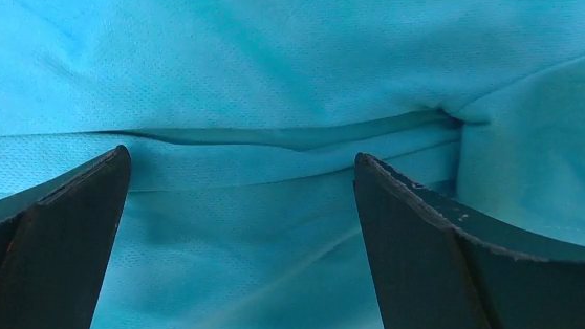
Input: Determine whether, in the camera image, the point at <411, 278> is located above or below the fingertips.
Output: Below.
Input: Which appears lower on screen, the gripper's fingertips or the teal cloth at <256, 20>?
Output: The gripper's fingertips.
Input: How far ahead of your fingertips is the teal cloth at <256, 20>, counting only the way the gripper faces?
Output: Around 4.2 cm.
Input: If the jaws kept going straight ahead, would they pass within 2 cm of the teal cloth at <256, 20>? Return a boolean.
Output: False
